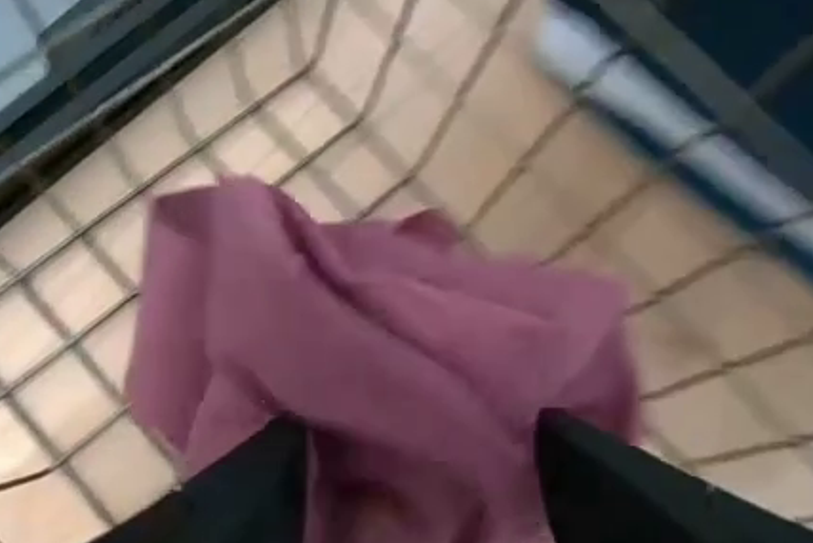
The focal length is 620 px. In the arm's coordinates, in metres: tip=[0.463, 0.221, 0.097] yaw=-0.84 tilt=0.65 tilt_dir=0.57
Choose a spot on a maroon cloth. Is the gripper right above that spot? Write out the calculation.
Maroon cloth: at (385, 385)
Spot straight below the gripper: (417, 430)
Gap right in the image: about -0.009 m
Gap up in the image: about 0.005 m
Image right, in the arm's axes = (cos(yaw), sin(yaw)) = (cos(-0.84), sin(-0.84)) = (0.667, -0.745)
Image up, in the arm's axes = (-sin(yaw), cos(yaw)) = (0.745, 0.667)
Move = gap right * image right + gap up * image up = -0.009 * (0.667, -0.745) + 0.005 * (0.745, 0.667) = (-0.002, 0.010) m
New position = tip + move = (0.463, 0.221) + (-0.002, 0.010) = (0.461, 0.231) m
Distance to move = sqrt((-0.002)^2 + 0.010^2) = 0.010 m
Lined up (within 0.02 m)? 0.010 < 0.02, so yes
